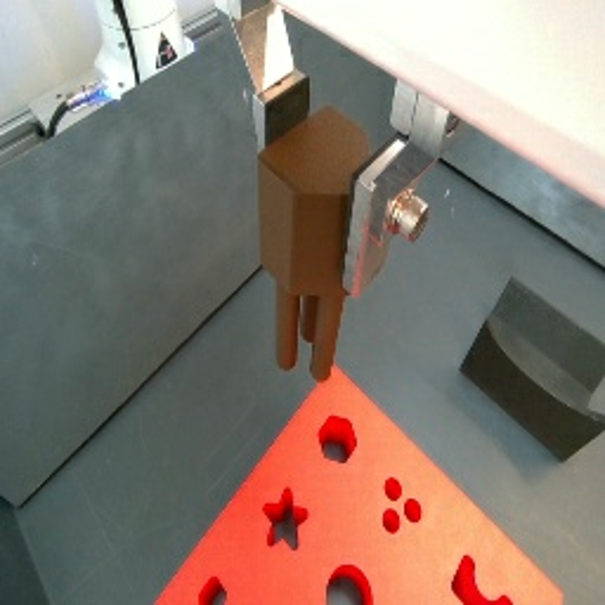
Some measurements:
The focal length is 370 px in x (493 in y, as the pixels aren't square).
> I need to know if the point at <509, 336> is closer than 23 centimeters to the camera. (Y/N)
N.
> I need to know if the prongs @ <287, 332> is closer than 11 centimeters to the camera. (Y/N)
N.
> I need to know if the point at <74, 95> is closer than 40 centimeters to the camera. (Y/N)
N.
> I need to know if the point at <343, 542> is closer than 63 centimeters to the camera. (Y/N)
Y.
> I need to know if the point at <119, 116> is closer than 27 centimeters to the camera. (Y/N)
N.
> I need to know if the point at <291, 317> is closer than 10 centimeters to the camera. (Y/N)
N.
